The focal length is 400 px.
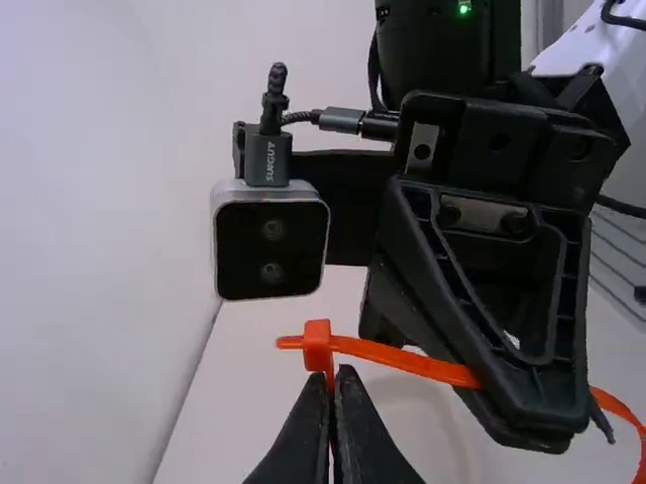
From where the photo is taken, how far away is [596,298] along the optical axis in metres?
0.595

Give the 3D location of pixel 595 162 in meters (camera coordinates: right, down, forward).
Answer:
(0.084, -0.026, 0.124)

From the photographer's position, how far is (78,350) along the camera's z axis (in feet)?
1.499

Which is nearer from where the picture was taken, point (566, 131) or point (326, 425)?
point (326, 425)

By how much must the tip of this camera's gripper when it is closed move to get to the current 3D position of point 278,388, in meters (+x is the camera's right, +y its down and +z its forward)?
(-0.082, 0.183, 0.503)

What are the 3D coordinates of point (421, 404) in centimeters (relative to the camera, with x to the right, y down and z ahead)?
(11.5, 20.4, 50.4)

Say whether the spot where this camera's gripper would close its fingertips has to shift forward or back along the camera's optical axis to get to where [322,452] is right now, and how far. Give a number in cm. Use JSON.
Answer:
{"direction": "back", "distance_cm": 3.4}

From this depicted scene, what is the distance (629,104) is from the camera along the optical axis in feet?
0.748

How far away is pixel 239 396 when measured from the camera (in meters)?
0.605

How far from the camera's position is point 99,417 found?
465 mm

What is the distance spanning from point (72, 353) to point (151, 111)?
0.502 m

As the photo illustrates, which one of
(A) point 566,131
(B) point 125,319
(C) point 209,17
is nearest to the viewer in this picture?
(A) point 566,131

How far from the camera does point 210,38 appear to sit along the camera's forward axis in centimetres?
78.9

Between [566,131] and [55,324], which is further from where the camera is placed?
[55,324]

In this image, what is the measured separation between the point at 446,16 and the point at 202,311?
72.3cm

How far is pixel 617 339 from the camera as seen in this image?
52.2cm

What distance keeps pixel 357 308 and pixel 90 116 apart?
0.528 metres

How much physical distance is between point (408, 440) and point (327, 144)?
25.02 inches

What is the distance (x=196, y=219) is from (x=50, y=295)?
1.429ft

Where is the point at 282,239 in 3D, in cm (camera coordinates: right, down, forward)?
(-1.8, -0.2, 14.5)

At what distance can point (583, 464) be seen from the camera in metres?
0.399

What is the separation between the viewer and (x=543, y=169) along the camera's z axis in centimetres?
12.7

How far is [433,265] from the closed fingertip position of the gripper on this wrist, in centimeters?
4.1

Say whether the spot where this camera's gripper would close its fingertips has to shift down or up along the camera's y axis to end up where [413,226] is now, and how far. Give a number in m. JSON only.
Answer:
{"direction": "up", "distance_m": 0.040}

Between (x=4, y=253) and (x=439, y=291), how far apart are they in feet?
1.512

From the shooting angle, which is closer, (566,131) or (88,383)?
(566,131)

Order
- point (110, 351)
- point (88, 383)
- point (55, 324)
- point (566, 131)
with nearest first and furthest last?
point (566, 131) < point (55, 324) < point (88, 383) < point (110, 351)
